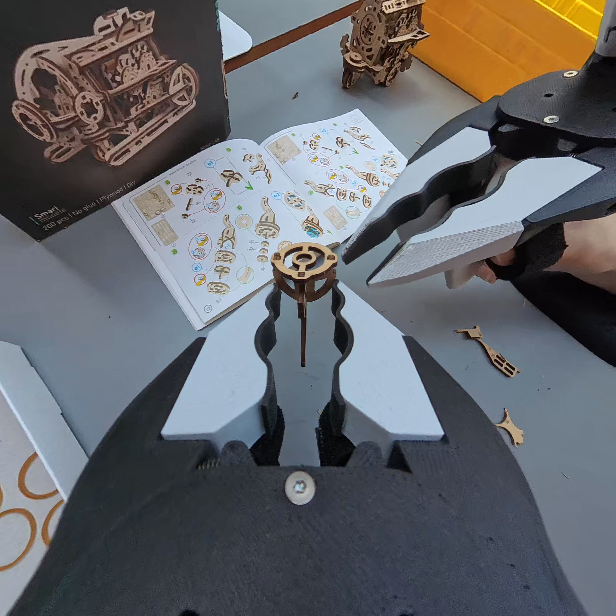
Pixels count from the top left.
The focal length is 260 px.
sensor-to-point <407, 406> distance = 7 centimetres
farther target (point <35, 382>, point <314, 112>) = point <314, 112>
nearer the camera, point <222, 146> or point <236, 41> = point <222, 146>
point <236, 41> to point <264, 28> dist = 6 centimetres
